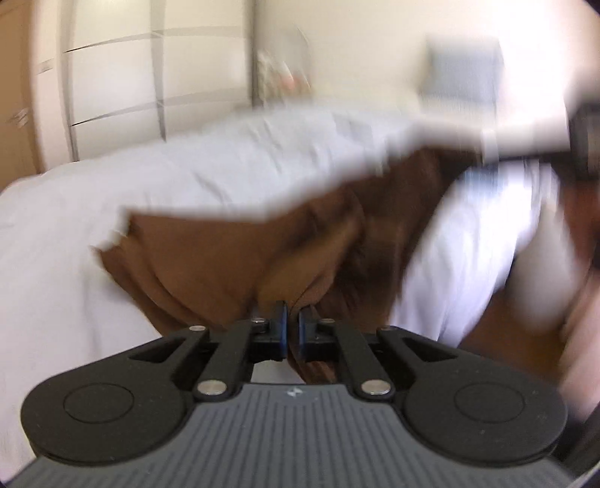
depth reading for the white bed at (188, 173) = 75 cm.
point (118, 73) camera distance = 156 cm.
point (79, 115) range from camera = 151 cm.
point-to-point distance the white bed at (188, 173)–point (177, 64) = 176 cm.
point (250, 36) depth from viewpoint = 208 cm.
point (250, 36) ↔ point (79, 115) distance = 164 cm.
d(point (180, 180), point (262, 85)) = 201 cm.
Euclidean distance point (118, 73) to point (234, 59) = 104 cm.
